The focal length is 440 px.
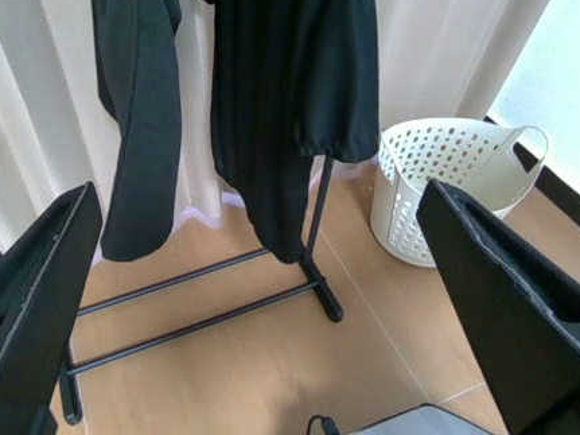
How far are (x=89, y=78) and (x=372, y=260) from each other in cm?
97.8

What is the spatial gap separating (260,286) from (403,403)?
1.607 feet

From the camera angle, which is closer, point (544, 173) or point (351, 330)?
point (351, 330)

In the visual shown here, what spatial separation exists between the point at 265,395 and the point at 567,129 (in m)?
1.287

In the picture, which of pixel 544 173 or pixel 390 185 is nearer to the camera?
pixel 390 185

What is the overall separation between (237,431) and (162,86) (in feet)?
2.918

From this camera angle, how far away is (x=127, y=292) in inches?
49.32

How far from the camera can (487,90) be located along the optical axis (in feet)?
5.181

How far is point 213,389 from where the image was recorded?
1098 millimetres

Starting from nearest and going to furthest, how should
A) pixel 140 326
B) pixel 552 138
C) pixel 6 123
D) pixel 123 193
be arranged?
1. pixel 123 193
2. pixel 6 123
3. pixel 140 326
4. pixel 552 138

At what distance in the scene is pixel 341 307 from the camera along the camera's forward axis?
50.42 inches

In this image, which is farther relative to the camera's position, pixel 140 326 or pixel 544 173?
pixel 544 173

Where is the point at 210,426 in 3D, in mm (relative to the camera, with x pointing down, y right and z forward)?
(508, -194, 1040)

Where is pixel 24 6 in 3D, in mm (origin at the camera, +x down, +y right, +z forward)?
(-392, -488, 734)

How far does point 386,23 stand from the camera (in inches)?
44.19

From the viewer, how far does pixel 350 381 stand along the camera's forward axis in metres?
1.159

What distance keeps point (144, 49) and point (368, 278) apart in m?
1.106

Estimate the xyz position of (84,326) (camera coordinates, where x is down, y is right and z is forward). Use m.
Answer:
(0.309, -0.582, 1.163)

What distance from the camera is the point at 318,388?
3.731ft

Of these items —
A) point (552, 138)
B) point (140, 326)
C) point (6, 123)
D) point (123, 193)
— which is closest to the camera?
point (123, 193)

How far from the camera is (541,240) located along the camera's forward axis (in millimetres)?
1571

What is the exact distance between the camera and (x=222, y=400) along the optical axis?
108.4cm

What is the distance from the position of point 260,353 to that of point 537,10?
1270 millimetres
